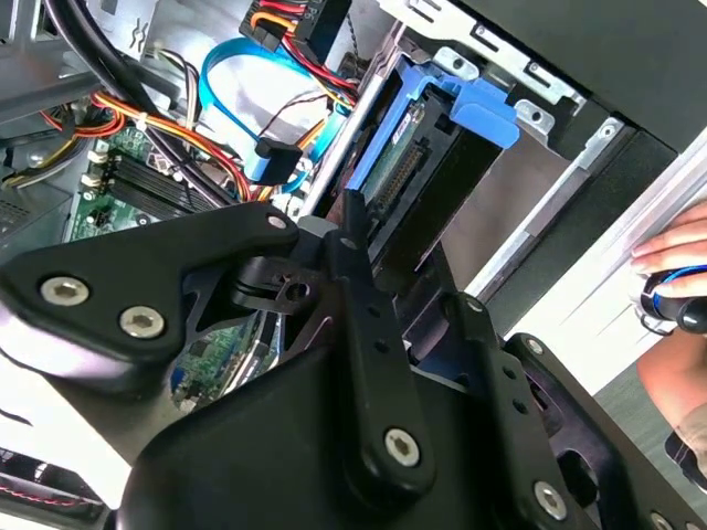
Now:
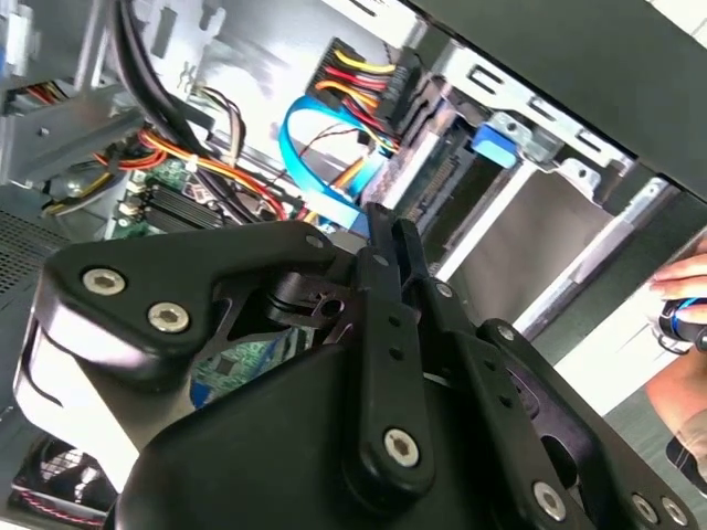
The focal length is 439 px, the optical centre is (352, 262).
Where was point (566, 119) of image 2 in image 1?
[512, 50]
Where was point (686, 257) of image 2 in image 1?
[666, 229]
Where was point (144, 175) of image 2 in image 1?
[106, 145]
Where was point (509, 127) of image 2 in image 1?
[456, 64]
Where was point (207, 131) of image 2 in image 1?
[169, 100]
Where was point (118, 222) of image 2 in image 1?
[83, 196]
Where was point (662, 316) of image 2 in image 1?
[643, 294]
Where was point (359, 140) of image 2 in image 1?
[327, 107]
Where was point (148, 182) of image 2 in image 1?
[111, 153]
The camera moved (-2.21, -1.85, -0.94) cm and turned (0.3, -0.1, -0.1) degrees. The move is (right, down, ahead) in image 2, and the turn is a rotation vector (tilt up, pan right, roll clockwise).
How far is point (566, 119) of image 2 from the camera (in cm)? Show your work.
Match in image 1: (512, 50)
Lens distortion: small
Corrected for the turn = (512, 50) rotated by (-0.3, 0.1, 0.1) degrees = (513, 53)
Shift in y = 53 − 119 = -66 px
Pixels from centre = 53 − 262 = -209 px
Depth = (focal length × move down − pixels from centre × move ahead) / shift = (439 × (-1.85) − (-209) × (-0.94)) / (-66) = (-812.15 − 196.46) / (-66) = -1008.61 / (-66) = 15.3 cm
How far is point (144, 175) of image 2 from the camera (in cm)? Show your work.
Match in image 1: (106, 145)
Lens distortion: small
Corrected for the turn = (106, 145) rotated by (-0.3, 0.1, 0.1) degrees = (108, 147)
Shift in x = 108 − 144 = -36 px
Pixels from centre = 108 − 352 = -244 px
Depth = (focal length × move right − pixels from centre × move ahead) / shift = (439 × (-2.21) − (-244) × (-0.94)) / (-36) = (-970.19 − 229.36) / (-36) = -1199.55 / (-36) = 33.3 cm
